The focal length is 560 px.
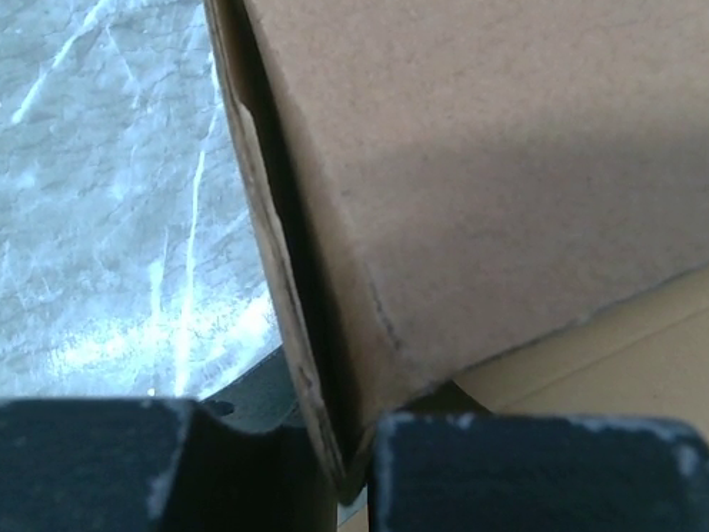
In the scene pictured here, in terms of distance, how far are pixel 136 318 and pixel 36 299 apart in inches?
1.55

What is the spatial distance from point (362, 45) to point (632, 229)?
0.147ft

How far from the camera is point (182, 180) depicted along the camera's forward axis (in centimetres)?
23.6

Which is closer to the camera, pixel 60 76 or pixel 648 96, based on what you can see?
pixel 648 96

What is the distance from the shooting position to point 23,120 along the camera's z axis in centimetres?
23.6

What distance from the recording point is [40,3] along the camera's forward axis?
0.802 feet

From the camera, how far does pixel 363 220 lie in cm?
7.1

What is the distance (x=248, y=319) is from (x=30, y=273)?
87 millimetres

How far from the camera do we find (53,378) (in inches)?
8.71

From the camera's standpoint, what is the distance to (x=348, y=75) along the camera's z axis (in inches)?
3.07

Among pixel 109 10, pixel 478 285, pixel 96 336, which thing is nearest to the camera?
pixel 478 285

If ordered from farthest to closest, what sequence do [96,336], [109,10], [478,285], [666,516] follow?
1. [109,10]
2. [96,336]
3. [478,285]
4. [666,516]

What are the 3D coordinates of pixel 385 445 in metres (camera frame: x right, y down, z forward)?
(0.002, 0.010, 0.033)

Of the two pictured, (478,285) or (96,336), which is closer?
(478,285)

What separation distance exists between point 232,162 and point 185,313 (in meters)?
0.07

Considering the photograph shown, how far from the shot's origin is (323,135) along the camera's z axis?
0.249 feet

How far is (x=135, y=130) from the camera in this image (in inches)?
9.37

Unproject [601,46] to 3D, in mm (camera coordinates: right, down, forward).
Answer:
(35, -31, 75)

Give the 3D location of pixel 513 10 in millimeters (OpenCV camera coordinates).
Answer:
(23, -37, 78)

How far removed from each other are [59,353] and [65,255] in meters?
0.04

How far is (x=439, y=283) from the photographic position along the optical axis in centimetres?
6.8

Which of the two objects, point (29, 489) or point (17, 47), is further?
point (17, 47)

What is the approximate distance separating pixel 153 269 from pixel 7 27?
0.410 ft
